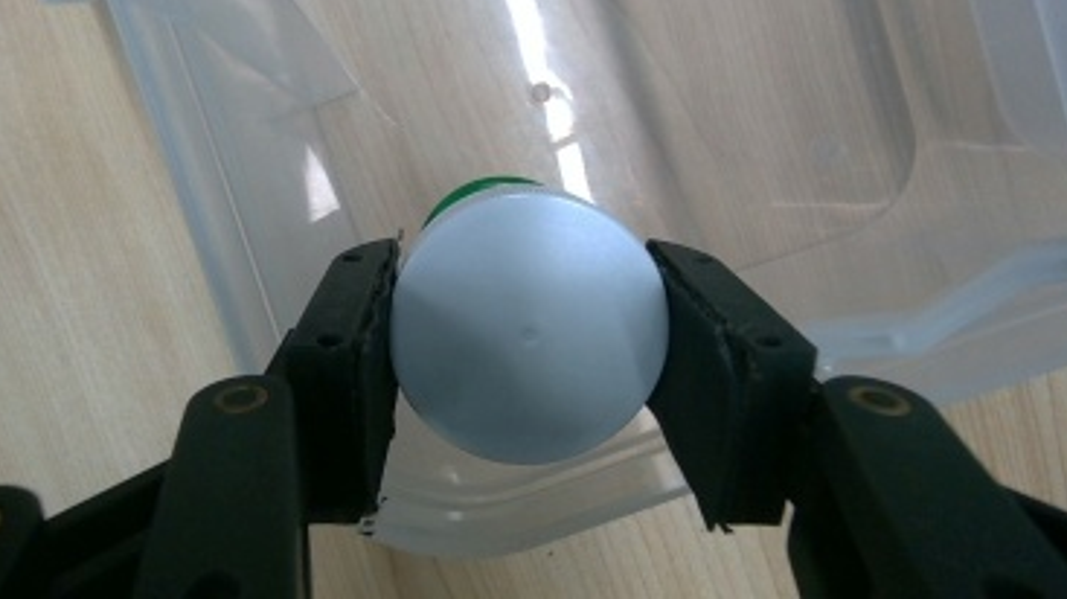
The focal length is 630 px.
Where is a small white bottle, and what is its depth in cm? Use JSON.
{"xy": [521, 324], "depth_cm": 8.7}
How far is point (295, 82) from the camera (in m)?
0.19
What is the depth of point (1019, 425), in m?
0.20
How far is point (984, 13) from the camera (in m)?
0.19
